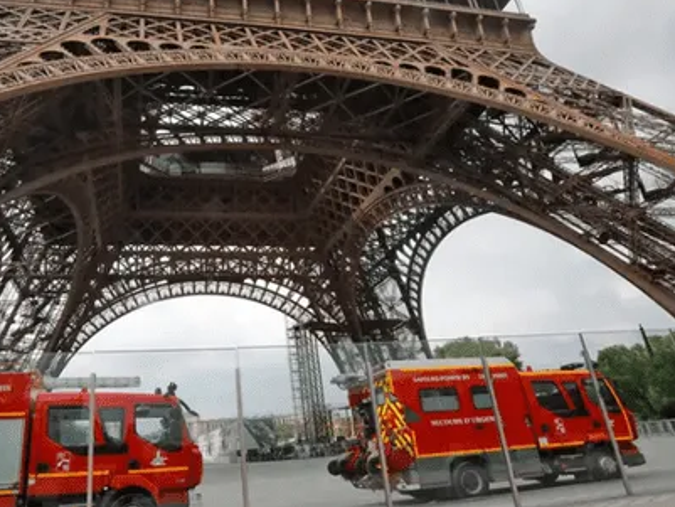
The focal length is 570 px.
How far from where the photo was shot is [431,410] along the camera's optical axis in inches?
377

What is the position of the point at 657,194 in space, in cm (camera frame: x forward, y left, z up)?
(1746, -899, 168)

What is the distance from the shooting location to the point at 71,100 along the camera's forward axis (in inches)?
637

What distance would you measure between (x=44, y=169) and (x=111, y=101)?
279 cm

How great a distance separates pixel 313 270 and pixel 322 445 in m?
25.3

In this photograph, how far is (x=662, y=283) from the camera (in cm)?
1803

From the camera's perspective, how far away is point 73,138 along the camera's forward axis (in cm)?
1634

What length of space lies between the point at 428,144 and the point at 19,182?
1270cm

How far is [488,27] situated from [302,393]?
16161mm

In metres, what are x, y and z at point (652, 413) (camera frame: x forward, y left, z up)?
(9.91, -5.02, -2.58)

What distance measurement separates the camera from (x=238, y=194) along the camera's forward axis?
3024cm

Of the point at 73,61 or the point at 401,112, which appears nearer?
the point at 73,61

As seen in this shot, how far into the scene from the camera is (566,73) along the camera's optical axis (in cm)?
1918

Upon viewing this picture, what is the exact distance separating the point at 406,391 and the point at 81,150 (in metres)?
11.8

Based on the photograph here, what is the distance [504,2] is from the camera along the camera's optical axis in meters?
22.1

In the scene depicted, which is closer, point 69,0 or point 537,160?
point 69,0

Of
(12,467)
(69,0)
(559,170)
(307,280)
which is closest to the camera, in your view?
(12,467)

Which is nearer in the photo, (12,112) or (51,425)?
(51,425)

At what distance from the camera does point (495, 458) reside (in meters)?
9.60

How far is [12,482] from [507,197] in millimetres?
16220

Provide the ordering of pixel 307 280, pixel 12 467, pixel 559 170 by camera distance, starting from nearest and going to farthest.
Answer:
1. pixel 12 467
2. pixel 559 170
3. pixel 307 280

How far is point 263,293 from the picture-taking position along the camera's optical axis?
39263mm

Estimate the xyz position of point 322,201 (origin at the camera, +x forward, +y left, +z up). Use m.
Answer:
(29.88, 0.87, 2.74)
